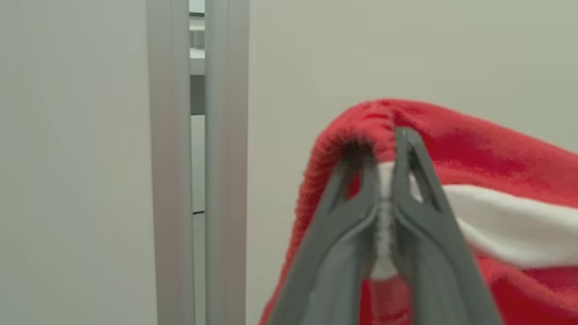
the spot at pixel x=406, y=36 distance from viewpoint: 47 cm.
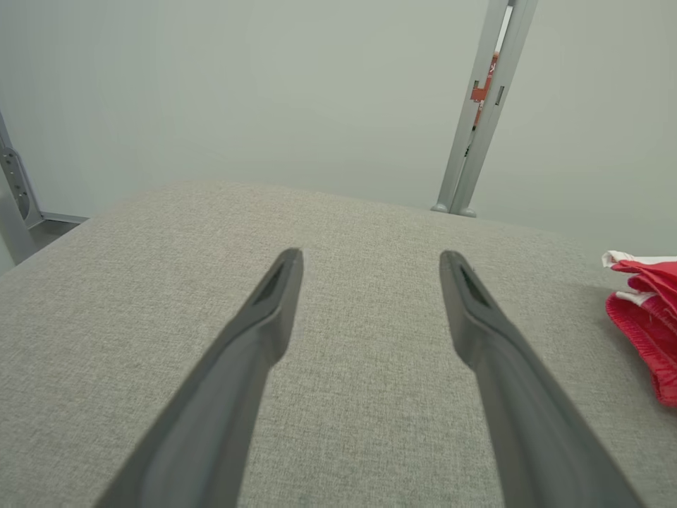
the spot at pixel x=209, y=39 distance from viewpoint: 63 cm.
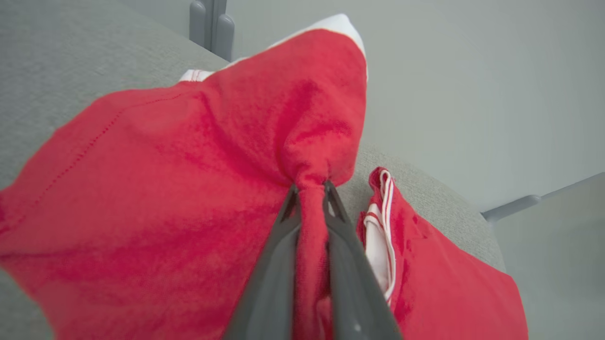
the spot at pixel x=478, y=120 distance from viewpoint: 52 cm.
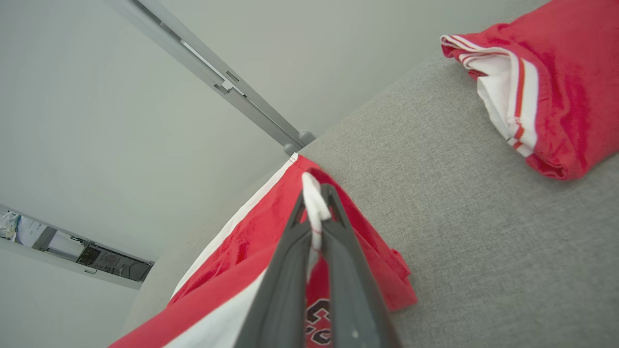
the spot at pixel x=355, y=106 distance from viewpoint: 68 cm.
